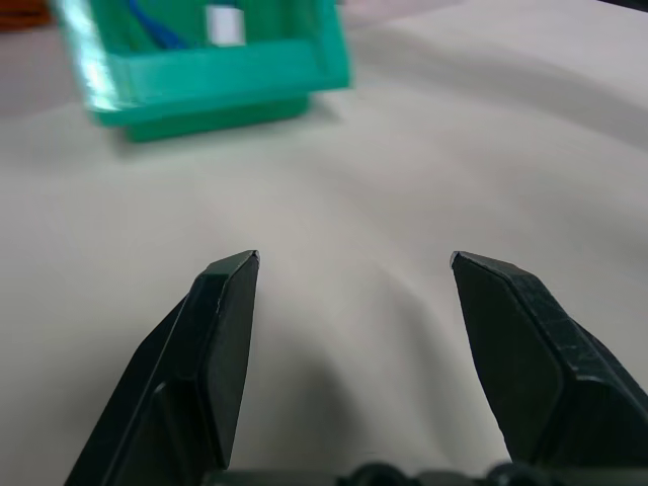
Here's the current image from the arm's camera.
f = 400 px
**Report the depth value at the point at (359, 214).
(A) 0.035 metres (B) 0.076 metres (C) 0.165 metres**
C

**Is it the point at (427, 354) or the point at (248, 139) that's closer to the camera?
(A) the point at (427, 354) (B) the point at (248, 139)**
A

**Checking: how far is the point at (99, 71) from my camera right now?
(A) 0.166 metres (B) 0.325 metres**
A

